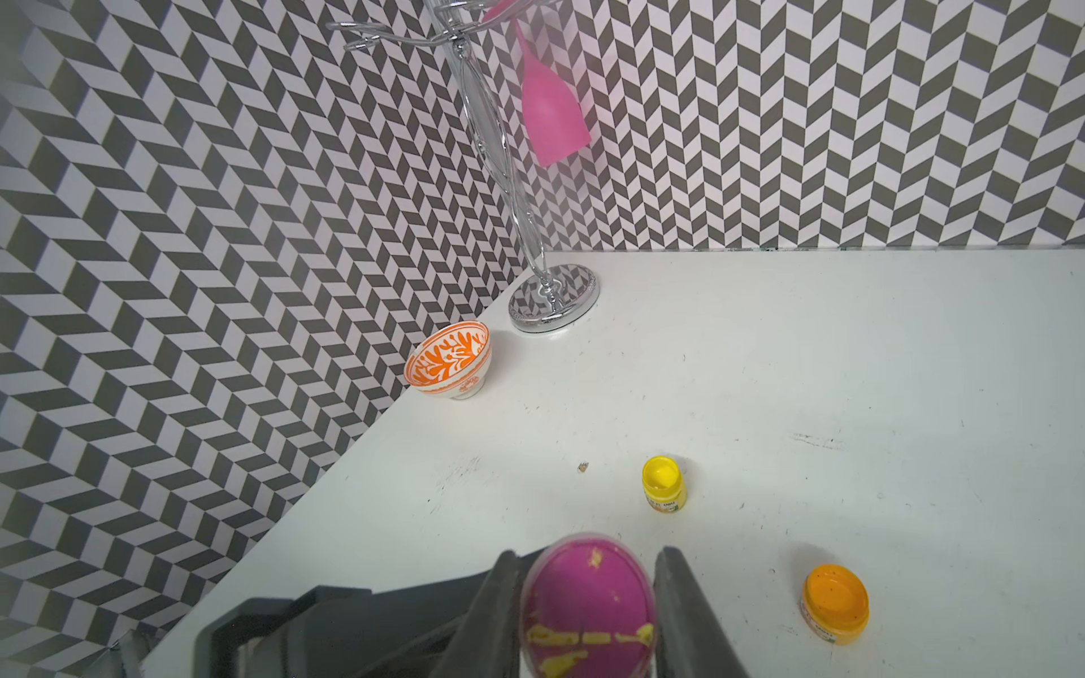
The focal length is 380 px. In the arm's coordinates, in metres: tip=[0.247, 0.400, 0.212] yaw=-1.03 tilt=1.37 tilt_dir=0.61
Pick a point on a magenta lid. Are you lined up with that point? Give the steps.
Magenta lid: at (586, 609)
Spot straight below the gripper: (585, 585)
Error right in the picture ≈ -0.001 m
Error up in the picture ≈ -0.005 m
Picture right, in the arm's axes = (cos(yaw), sin(yaw)) = (cos(-1.03), sin(-1.03)) = (0.515, -0.857)
Picture up, in the arm's axes = (-sin(yaw), cos(yaw)) = (0.857, 0.515)
Move = error right * picture right + error up * picture up = -0.001 * (0.515, -0.857) + (-0.005) * (0.857, 0.515) = (-0.005, -0.002) m
New position = tip + move = (0.247, 0.400) + (-0.005, -0.002) = (0.242, 0.398) m
Distance to move = sqrt((-0.005)^2 + (-0.002)^2) = 0.005 m
Lined up (within 0.02 m)? 0.005 < 0.02, so yes
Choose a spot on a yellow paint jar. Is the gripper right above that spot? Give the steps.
Yellow paint jar: at (663, 483)
Spot straight below the gripper: (585, 585)
Error right in the picture ≈ 0.013 m
Error up in the picture ≈ 0.134 m
Picture right, in the arm's axes = (cos(yaw), sin(yaw)) = (cos(-1.03), sin(-1.03)) = (0.515, -0.857)
Picture up, in the arm's axes = (-sin(yaw), cos(yaw)) = (0.857, 0.515)
Move = error right * picture right + error up * picture up = 0.013 * (0.515, -0.857) + 0.134 * (0.857, 0.515) = (0.122, 0.058) m
New position = tip + move = (0.247, 0.400) + (0.122, 0.058) = (0.369, 0.458) m
Distance to move = sqrt(0.122^2 + 0.058^2) = 0.135 m
Lined up (within 0.02 m)? 0.135 >= 0.02, so no
